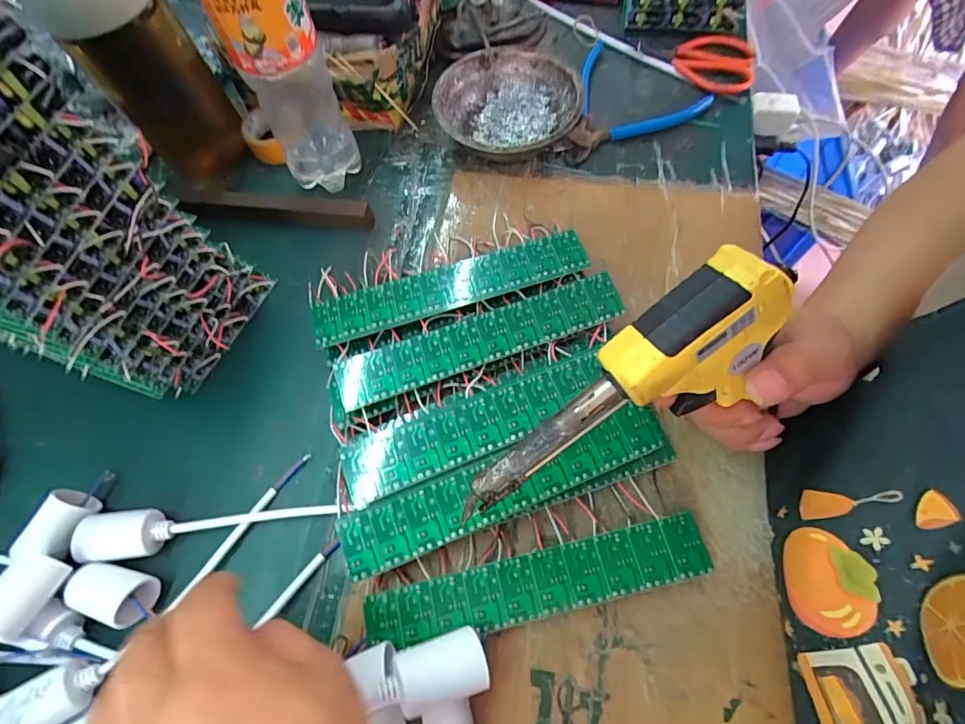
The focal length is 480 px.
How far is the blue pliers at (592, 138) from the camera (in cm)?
46.1
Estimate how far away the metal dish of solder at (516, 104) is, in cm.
43.5
